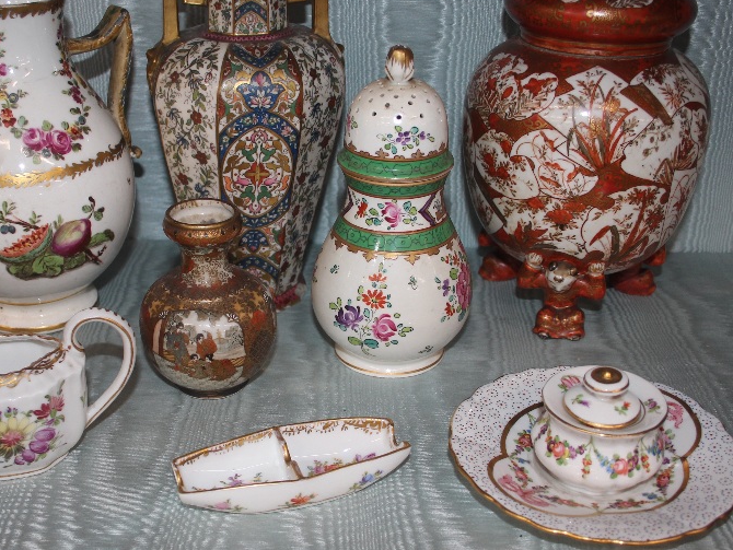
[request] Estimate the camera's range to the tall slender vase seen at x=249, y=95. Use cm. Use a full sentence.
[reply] The camera sees the tall slender vase seen at x=249, y=95 at a depth of 90.8 cm.
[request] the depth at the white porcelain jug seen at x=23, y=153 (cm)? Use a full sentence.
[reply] The white porcelain jug seen at x=23, y=153 has a depth from the camera of 88.2 cm.
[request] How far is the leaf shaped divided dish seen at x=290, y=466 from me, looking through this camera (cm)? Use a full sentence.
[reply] The range from the camera to the leaf shaped divided dish seen at x=290, y=466 is 83.5 cm.
